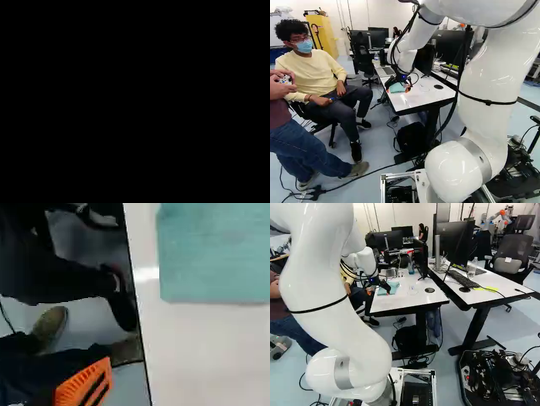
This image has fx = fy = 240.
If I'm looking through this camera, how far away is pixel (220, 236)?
Somewhere near 0.188 m.

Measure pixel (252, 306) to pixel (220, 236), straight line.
They're about 0.067 m apart.

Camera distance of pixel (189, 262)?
Around 0.202 m.

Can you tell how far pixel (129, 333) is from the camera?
It's 1.089 m away.

